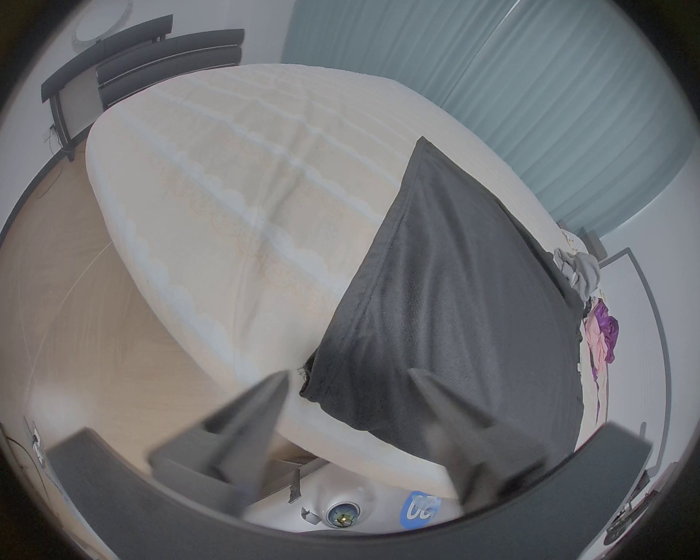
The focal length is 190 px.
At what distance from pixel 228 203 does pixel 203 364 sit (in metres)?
0.116

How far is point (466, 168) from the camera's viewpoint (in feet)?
1.115

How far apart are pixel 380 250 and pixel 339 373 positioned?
0.310 ft

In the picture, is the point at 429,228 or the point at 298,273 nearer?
the point at 298,273

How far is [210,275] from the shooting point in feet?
0.337

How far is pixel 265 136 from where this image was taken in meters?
0.167

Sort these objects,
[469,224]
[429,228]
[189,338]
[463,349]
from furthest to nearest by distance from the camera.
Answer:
1. [469,224]
2. [429,228]
3. [463,349]
4. [189,338]

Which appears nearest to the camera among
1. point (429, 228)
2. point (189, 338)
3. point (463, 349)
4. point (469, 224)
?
point (189, 338)

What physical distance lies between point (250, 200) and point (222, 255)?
0.051m

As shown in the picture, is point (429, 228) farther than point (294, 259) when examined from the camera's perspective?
Yes

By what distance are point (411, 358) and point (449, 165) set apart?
0.339 metres

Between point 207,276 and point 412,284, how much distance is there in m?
0.145

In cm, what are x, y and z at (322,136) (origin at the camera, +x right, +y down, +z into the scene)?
(-3.3, -18.0, 20.0)

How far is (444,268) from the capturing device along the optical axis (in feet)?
0.542

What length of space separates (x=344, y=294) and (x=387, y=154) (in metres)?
0.219

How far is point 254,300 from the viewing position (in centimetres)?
10.6

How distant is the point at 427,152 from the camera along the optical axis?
279mm

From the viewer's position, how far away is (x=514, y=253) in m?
0.250

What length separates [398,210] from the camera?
0.178 meters

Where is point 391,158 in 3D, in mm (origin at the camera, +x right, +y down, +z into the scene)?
(59, -168, 230)

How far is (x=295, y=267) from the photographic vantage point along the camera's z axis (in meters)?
0.123

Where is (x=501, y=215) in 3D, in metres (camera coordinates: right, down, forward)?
(0.283, -0.121, 0.283)
